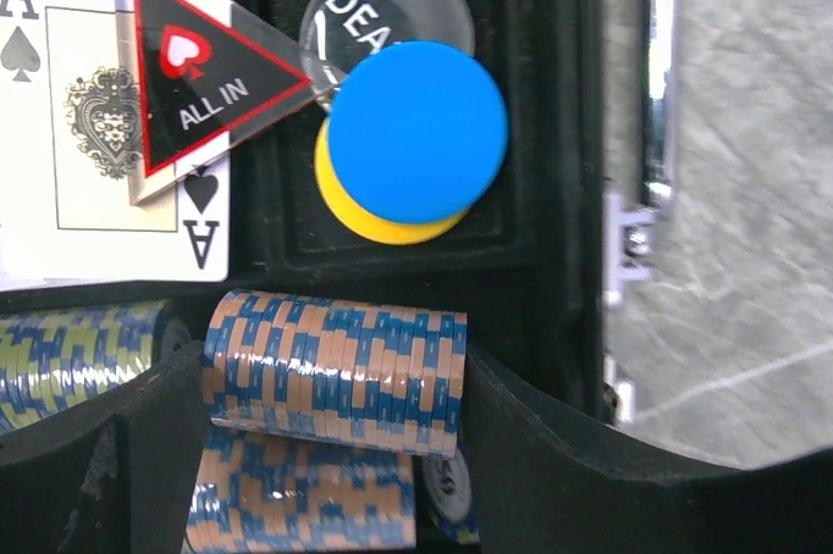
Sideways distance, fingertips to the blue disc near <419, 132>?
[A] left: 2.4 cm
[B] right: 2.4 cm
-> [B] right: 2.4 cm
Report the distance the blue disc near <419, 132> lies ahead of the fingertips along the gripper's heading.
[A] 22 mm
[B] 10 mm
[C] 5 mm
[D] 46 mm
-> [D] 46 mm
